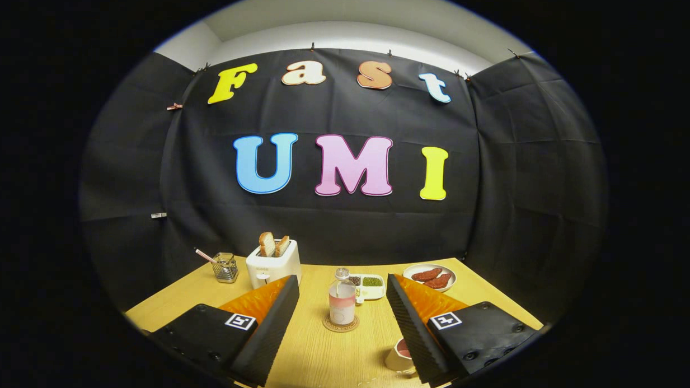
i need the depth for the bottle at pixel (342, 300)
Use cm. Number only.
32
What's the range from the camera to pixel (370, 167) (cm)? Number only.
79
What's the camera depth reading for pixel (261, 235) (cm)? Number only.
49
What's the length of the vector from the bottle at pixel (342, 300) to pixel (370, 167) (cm)? Number only.
63
